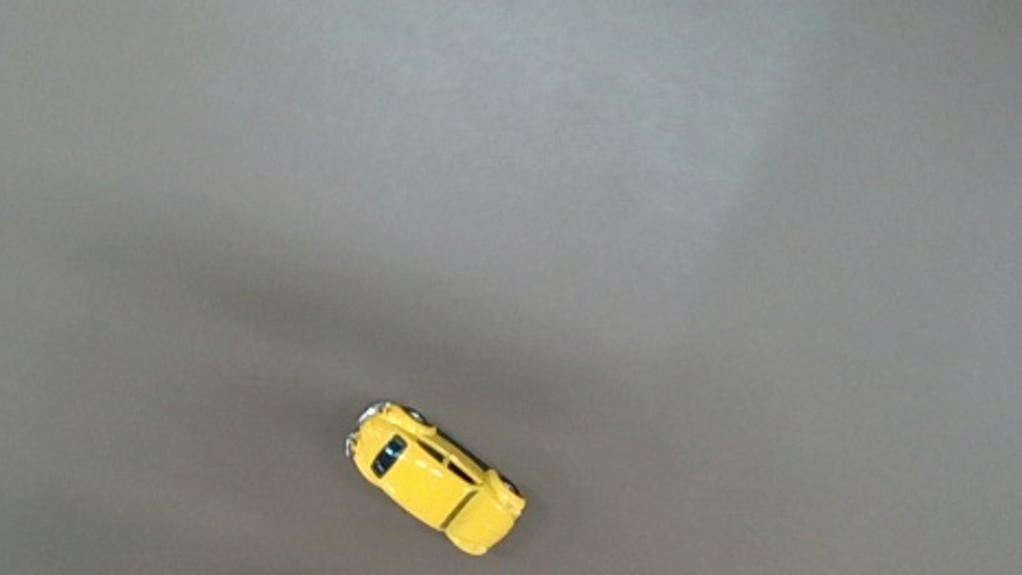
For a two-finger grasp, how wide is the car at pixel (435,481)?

roughly 48mm

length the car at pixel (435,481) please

107mm end to end.

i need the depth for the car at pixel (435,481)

468mm.

